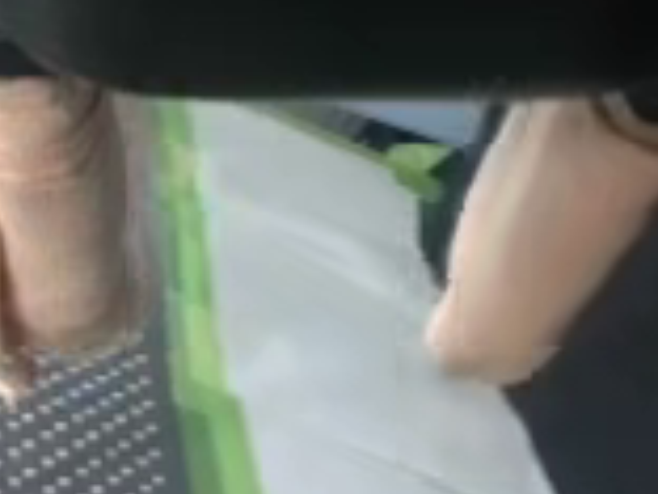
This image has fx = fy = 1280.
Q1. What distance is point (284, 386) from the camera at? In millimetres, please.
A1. 875 mm

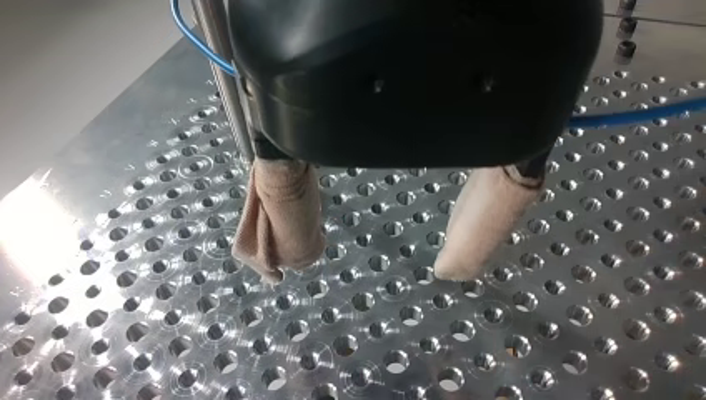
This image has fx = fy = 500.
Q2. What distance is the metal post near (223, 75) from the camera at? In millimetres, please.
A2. 216 mm

